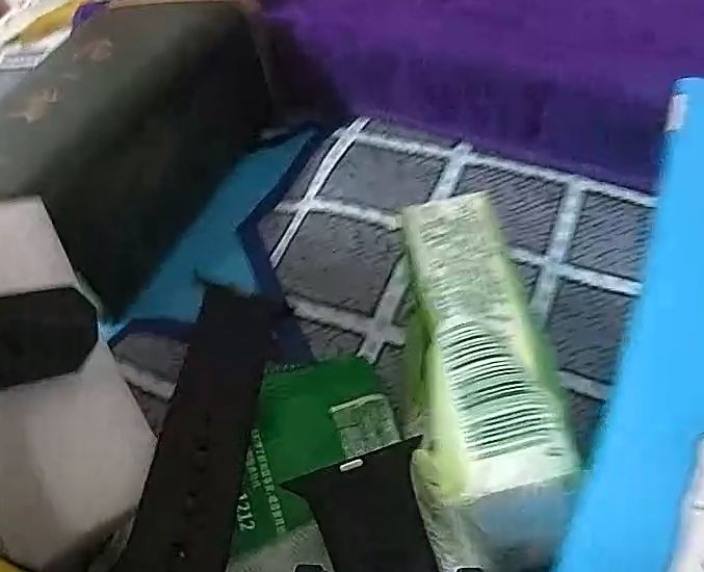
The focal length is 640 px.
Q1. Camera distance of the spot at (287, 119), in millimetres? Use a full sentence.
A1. From the lens, the spot at (287, 119) is about 255 mm away.

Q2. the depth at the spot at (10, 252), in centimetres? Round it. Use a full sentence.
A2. The camera sees the spot at (10, 252) at a depth of 14 cm.

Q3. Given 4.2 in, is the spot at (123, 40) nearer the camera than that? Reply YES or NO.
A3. NO

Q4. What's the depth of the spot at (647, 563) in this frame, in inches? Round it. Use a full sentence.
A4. Along the camera's viewing axis, the spot at (647, 563) is 3 in out.

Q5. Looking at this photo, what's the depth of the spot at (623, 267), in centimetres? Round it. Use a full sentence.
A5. The spot at (623, 267) has a depth from the camera of 19 cm.

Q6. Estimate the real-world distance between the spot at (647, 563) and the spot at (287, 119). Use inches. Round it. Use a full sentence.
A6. Going straight from the spot at (647, 563) to the spot at (287, 119) covers 8 in.

